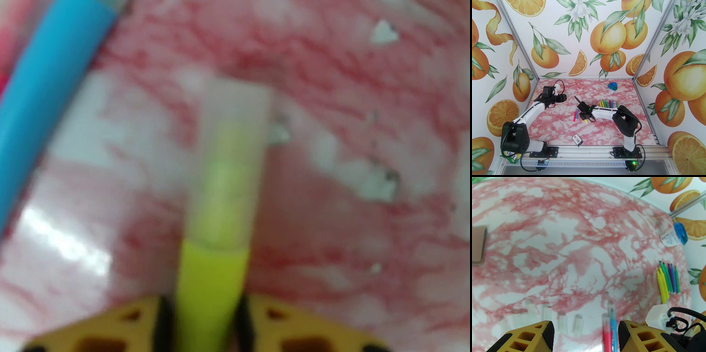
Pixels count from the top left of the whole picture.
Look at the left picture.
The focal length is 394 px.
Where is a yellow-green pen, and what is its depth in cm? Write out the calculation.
Position in the image: (212, 264)
Edges: (181, 247), (249, 257)
Size in pixels = sqrt((249 - 181)^2 + (257 - 247)^2) = 69 px
Actual size ≈ 1.5 cm
Distance = focal length * actual size / size in pixels = 394 * 1.5 / 69 = 8.6 cm
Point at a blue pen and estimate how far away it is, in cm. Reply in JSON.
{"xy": [25, 133], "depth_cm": 8.1}
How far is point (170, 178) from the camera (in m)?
0.091
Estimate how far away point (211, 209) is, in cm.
7.9
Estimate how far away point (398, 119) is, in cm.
8.8
